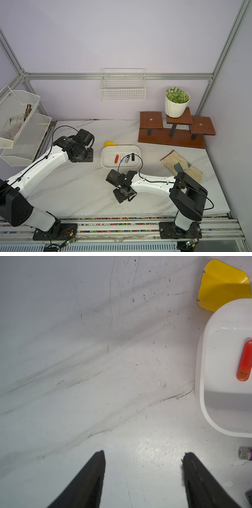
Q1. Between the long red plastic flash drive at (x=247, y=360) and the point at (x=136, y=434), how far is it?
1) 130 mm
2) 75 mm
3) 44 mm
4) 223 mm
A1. 4

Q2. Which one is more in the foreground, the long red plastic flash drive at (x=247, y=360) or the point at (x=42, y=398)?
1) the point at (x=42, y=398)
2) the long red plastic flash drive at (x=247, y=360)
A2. 2

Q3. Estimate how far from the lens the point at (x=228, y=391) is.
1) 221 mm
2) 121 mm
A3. 1

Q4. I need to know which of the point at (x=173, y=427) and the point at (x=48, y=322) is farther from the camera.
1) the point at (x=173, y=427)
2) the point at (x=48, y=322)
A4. 2

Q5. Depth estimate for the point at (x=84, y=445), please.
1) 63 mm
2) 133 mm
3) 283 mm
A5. 3

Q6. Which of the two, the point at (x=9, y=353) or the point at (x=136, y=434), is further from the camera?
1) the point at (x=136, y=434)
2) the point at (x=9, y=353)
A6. 2

